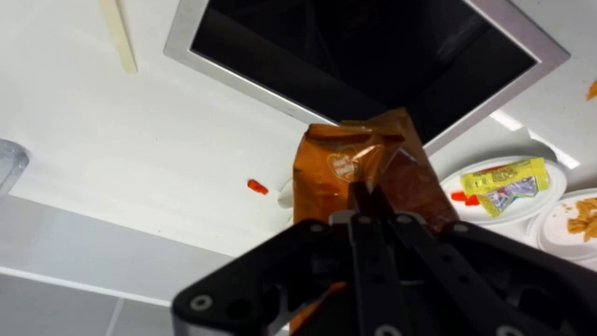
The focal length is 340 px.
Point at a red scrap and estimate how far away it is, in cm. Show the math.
Location: (257, 186)
Edges: (247, 180), (266, 194)
Span in the image = sqrt((266 - 247)^2 + (194 - 180)^2) = 24 px
Real span: about 3.1 cm
Depth = focal length * real span / span in the image = 340 * 3.1 / 24 = 43.9 cm
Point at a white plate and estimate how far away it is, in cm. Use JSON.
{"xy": [531, 206], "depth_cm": 42.3}
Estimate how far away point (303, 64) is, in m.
0.31
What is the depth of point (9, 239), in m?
0.46
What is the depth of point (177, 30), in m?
0.28
